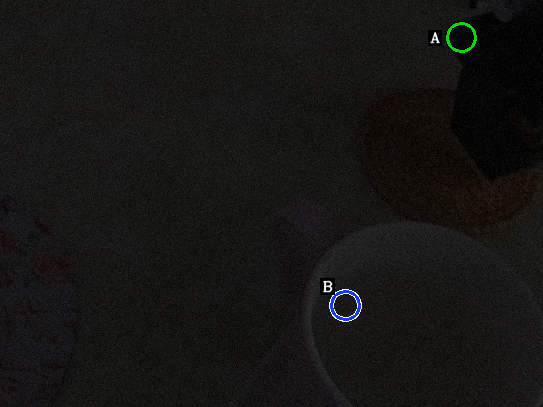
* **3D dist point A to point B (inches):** 5.2
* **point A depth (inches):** 12.4
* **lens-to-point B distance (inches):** 10.6
